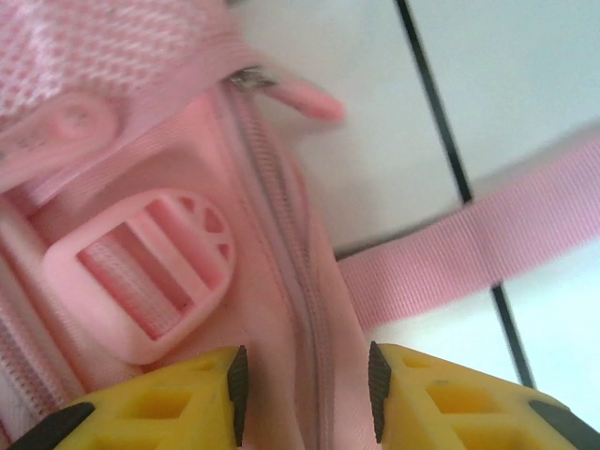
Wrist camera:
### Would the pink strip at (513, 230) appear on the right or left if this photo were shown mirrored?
Left

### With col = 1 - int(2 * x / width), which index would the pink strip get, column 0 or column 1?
Column 0

